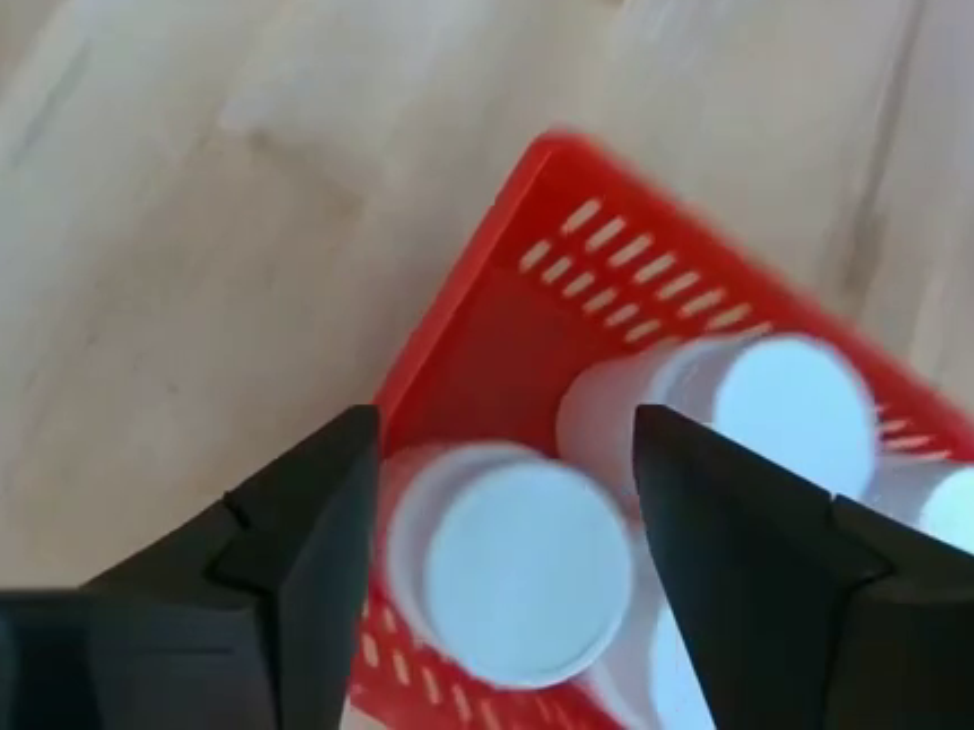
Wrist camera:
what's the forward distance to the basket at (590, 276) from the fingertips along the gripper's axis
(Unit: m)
About 0.070 metres
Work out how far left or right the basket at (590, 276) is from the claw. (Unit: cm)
2.1 centimetres right
